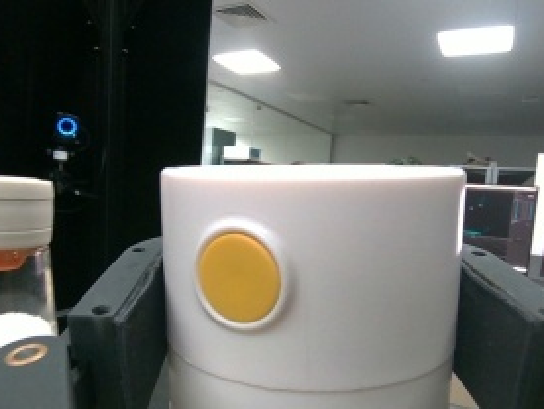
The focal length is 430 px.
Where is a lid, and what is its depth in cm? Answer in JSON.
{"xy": [309, 295], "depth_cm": 6.5}
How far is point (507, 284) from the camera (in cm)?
7.7
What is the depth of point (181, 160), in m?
1.417
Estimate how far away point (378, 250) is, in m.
0.065
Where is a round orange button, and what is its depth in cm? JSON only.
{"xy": [238, 276], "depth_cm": 6.6}
